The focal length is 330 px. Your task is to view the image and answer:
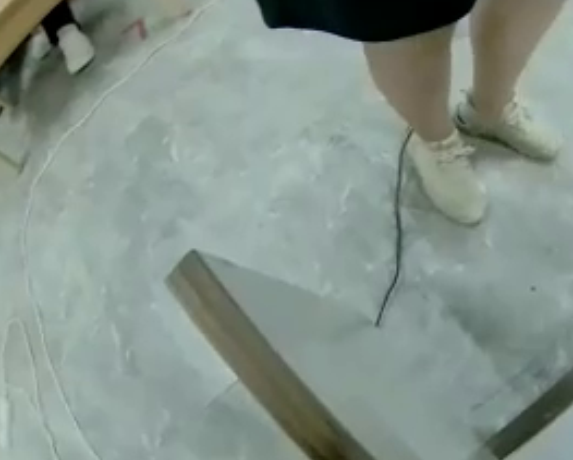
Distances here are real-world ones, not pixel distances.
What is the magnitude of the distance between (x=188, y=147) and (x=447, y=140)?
73.8cm

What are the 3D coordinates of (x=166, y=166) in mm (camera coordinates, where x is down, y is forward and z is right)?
(-194, 1073, -362)

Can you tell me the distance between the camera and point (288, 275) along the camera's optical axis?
83.8 centimetres

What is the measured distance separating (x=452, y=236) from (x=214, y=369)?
69.0cm

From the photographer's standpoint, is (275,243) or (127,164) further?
(127,164)

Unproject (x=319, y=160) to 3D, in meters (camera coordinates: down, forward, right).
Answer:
(-0.182, 0.895, 0.080)

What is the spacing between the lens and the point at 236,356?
11.0cm

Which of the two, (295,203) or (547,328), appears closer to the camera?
(547,328)

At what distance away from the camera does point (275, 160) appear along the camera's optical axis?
3.085 feet

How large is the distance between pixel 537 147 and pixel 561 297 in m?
0.39

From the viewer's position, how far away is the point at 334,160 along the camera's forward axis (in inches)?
34.65

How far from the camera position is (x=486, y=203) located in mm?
714

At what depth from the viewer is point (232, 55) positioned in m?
1.12

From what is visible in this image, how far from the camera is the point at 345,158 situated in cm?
87.1

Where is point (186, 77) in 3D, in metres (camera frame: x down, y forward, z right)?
(-0.504, 1.158, -0.346)

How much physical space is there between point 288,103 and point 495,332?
0.83 meters

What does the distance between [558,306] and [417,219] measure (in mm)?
412

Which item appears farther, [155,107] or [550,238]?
[155,107]

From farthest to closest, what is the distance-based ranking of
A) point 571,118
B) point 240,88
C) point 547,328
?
point 240,88 → point 571,118 → point 547,328

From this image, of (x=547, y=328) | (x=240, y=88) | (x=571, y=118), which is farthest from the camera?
(x=240, y=88)

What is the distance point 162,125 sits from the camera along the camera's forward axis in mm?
1130

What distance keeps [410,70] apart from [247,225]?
56.8 cm

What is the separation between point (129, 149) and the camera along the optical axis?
1.16 m
